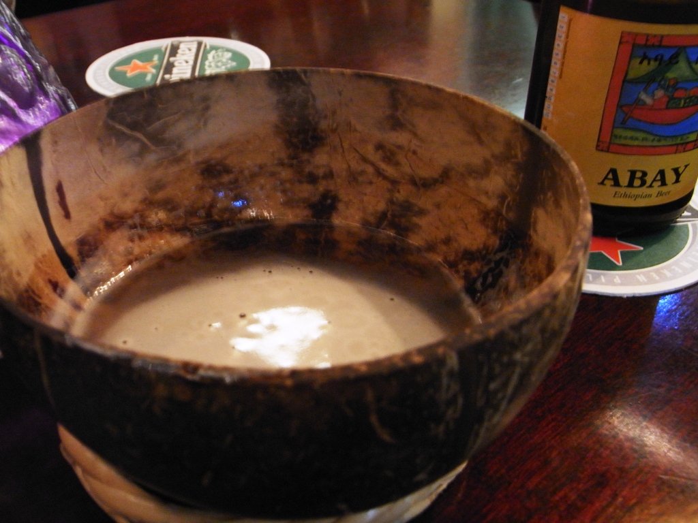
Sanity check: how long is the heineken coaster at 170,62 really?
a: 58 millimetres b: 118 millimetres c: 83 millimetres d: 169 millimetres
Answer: c: 83 millimetres
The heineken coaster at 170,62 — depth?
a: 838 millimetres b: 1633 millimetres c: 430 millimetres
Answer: c: 430 millimetres
